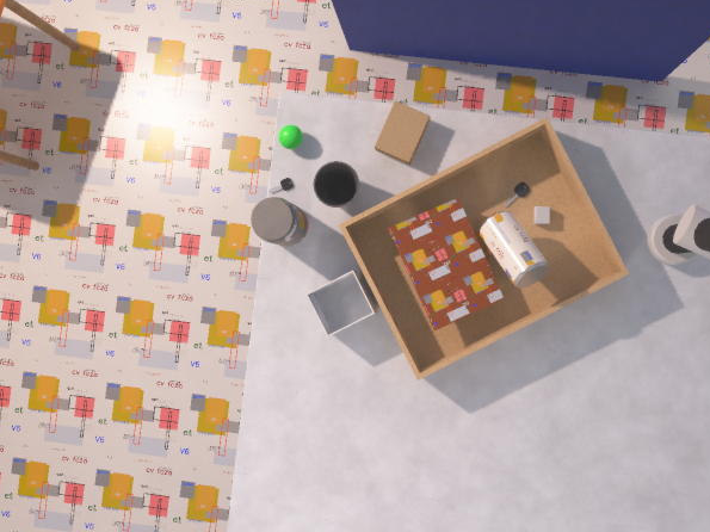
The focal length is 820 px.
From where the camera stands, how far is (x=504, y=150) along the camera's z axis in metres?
1.464

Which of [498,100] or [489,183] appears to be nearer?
[489,183]

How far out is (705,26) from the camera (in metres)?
1.855

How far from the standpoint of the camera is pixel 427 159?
1480 millimetres

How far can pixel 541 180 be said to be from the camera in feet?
4.778

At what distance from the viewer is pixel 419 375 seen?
1399 millimetres

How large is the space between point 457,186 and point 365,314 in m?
0.283

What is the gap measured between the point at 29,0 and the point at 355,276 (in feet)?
5.594

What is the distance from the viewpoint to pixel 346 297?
4.876 feet

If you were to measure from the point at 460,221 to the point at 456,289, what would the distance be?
0.389 ft

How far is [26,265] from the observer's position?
252.2 cm

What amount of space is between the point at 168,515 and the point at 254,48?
4.658ft

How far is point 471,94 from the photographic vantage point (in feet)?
7.872

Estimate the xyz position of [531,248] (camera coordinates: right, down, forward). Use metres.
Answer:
(0.290, -0.028, 1.338)

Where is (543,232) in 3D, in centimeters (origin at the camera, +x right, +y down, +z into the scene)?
(33.6, -6.1, 145.4)

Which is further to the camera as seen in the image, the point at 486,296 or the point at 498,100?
the point at 498,100
